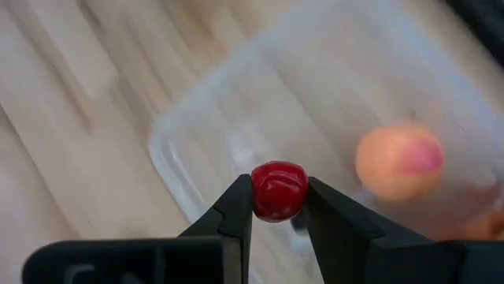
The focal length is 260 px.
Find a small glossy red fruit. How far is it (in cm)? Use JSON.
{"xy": [279, 177], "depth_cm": 10.2}
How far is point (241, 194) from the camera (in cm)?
8.5
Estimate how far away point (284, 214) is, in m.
0.102
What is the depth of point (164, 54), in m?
0.247
